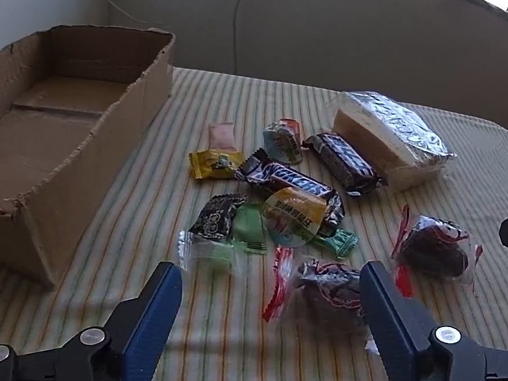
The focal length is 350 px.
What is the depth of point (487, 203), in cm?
29.3
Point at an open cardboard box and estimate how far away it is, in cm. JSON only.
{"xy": [14, 136], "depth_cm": 23.8}
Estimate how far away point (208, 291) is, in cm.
17.8
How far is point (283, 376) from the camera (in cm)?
14.7
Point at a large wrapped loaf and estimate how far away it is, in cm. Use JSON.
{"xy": [391, 139], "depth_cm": 27.9}
